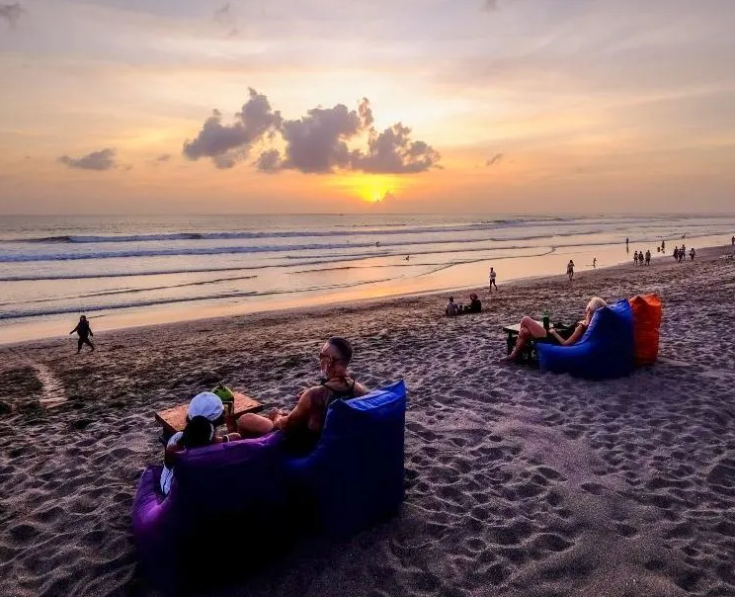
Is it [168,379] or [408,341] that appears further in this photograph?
[408,341]

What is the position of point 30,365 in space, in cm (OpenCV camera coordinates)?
(-806, 159, 1212)

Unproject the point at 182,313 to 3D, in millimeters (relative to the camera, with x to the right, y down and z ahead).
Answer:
(-7117, 588, 19508)

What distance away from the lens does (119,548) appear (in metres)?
4.14

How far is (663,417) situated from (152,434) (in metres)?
6.47

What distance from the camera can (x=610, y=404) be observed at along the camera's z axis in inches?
265

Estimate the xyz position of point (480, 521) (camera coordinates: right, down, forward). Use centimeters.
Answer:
(95, 188, 428)

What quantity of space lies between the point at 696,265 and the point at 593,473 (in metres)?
31.0

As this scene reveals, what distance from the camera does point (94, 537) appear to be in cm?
428

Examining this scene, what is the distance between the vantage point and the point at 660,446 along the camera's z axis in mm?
5509

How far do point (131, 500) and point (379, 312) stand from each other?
523 inches

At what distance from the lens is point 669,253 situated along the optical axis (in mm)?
43592

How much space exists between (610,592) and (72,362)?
12302 millimetres

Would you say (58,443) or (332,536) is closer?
(332,536)

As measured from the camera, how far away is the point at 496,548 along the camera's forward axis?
3937mm

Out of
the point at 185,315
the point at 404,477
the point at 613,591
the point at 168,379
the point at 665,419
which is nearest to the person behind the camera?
the point at 613,591

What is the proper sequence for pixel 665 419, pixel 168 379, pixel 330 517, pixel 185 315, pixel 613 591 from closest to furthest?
pixel 613 591 < pixel 330 517 < pixel 665 419 < pixel 168 379 < pixel 185 315

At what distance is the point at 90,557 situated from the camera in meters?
4.02

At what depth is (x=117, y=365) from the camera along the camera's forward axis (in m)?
11.4

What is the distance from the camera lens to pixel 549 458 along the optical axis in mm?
5340

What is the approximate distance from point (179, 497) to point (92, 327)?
16.0 m

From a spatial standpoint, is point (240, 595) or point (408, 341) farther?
point (408, 341)

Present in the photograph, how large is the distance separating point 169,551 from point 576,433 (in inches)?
178
